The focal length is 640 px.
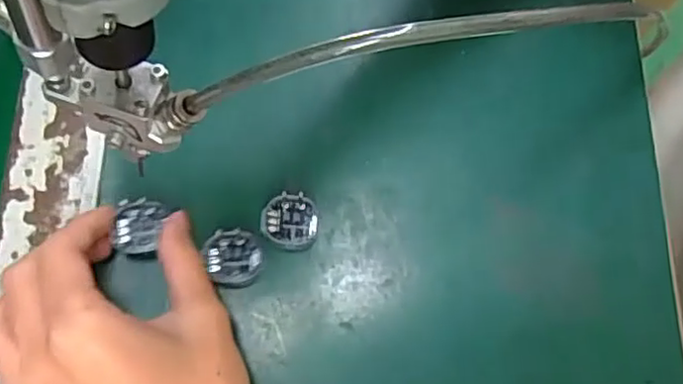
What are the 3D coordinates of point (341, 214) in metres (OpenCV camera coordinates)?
(0.000, 0.011, 0.329)

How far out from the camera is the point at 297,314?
31.3 centimetres

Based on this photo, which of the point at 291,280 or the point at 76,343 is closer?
the point at 76,343

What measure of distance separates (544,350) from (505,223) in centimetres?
6.7

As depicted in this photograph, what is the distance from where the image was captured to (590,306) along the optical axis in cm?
32.2

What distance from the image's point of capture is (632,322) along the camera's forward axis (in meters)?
0.319

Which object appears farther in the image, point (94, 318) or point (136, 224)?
point (136, 224)

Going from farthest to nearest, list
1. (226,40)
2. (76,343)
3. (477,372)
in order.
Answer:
(226,40)
(477,372)
(76,343)

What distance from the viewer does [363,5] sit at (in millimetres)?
369

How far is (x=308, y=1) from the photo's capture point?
36.0 centimetres

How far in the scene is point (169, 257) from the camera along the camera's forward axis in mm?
293

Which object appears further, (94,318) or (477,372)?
(477,372)

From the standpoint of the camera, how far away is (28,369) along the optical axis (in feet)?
0.809

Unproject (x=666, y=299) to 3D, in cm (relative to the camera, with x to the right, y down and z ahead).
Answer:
(16.2, 5.4, 32.0)

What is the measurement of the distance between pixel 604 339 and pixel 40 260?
0.866 feet

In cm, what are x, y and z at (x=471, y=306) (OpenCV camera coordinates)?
(6.5, 5.7, 32.2)

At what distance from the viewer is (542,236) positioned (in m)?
0.334

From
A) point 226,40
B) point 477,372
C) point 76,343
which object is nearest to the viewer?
point 76,343

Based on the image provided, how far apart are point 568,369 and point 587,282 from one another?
4.5 centimetres

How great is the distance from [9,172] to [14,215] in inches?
0.93

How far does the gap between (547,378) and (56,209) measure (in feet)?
0.847

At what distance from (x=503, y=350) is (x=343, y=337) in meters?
0.079

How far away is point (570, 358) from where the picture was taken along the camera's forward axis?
1.031ft
